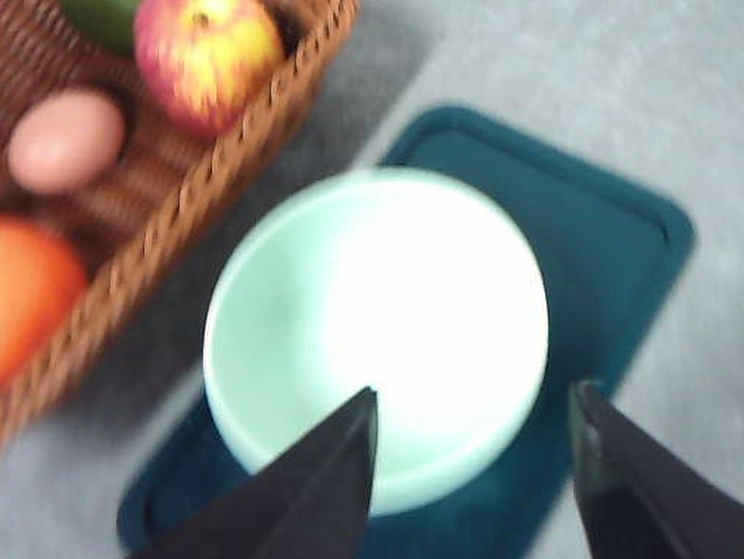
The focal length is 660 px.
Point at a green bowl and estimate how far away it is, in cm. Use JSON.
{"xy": [388, 279], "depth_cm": 30.4}
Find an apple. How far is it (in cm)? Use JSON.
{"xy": [208, 42], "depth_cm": 30.6}
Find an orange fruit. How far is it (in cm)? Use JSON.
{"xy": [37, 279], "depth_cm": 28.7}
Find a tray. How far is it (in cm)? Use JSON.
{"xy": [610, 242], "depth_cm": 32.8}
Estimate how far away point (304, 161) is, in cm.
36.6
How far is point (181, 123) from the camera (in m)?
0.328
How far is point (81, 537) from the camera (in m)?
0.294
